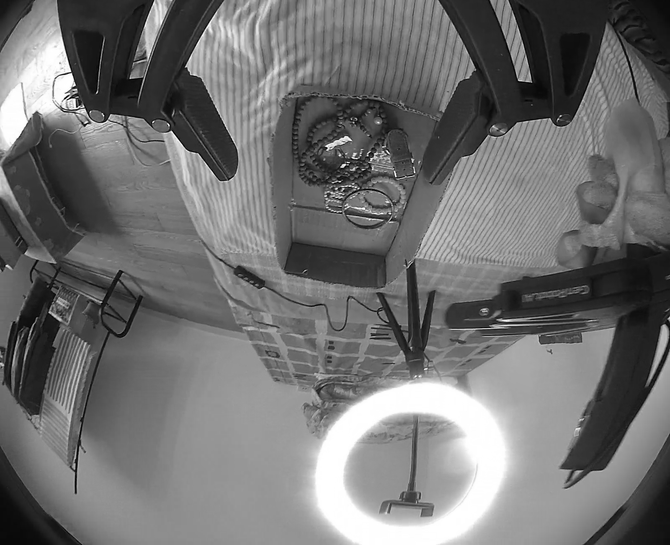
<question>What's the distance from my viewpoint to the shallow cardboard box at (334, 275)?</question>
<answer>About 38.8 cm.</answer>
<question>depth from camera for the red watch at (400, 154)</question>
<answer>About 22.4 cm.</answer>
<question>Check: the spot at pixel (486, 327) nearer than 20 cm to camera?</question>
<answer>Yes.</answer>
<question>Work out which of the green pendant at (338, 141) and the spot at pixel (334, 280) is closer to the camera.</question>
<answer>The green pendant at (338, 141).</answer>
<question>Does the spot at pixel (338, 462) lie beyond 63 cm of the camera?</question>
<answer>No.</answer>
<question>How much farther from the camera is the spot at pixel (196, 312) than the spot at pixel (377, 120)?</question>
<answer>About 129.4 cm.</answer>
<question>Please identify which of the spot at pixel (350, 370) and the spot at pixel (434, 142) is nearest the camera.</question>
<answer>The spot at pixel (434, 142).</answer>
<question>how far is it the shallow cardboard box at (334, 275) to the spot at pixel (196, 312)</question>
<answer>About 152.0 cm.</answer>
